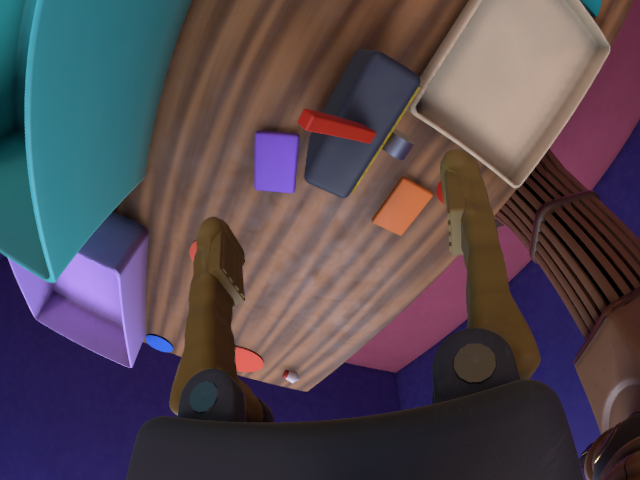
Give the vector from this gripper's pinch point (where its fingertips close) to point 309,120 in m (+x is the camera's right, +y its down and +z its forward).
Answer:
(-0.013, -0.066, 0.053)

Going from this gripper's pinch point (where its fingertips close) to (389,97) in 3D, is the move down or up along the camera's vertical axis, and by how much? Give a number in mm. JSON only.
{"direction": "up", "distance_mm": 103}

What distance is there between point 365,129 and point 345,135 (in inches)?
0.87

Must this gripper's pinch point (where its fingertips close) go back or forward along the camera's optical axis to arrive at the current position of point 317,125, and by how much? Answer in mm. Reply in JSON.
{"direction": "forward", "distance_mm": 59}

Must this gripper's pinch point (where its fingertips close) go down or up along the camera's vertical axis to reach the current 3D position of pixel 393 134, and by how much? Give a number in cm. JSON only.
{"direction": "up", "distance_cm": 8.5}

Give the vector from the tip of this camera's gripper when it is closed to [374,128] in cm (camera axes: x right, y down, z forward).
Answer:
(4.1, -8.1, 10.3)

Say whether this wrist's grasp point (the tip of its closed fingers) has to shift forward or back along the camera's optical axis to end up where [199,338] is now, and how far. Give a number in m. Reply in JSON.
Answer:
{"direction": "back", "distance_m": 0.051}

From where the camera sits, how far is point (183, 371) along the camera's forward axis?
74mm

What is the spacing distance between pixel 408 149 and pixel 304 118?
0.125 m

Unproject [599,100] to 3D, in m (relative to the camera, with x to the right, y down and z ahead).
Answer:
(1.390, -0.694, 0.860)

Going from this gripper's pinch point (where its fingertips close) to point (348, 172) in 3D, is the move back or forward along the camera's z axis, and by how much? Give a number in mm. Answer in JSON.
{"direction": "forward", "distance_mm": 130}

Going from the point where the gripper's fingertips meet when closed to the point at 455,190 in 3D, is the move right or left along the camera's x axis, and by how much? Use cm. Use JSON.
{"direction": "right", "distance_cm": 4.3}

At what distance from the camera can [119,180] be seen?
12.45 inches

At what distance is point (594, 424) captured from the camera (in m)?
0.724

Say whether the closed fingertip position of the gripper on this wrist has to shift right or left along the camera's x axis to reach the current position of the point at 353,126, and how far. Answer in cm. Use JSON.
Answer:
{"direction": "right", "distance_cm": 2.0}

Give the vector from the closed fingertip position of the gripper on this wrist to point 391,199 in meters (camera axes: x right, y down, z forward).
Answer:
(0.100, -0.045, 0.288)

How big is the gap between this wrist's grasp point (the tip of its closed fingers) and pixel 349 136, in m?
0.112

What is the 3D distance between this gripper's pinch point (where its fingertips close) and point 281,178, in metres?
0.285

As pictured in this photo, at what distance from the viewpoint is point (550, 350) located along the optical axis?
1.157m
